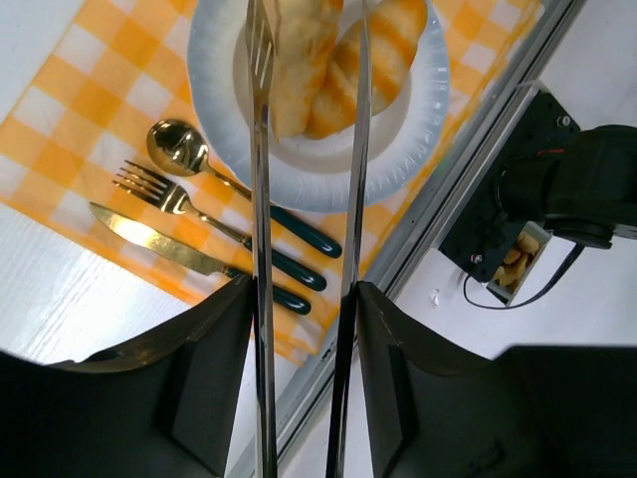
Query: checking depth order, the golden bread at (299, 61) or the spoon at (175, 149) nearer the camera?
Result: the golden bread
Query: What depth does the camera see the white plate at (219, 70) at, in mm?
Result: 276 millimeters
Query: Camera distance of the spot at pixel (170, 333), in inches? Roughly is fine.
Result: 4 inches
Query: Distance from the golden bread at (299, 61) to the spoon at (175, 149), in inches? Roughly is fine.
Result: 4 inches
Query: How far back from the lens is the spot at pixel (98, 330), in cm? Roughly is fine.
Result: 31 centimeters
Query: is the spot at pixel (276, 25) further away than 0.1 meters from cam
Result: yes
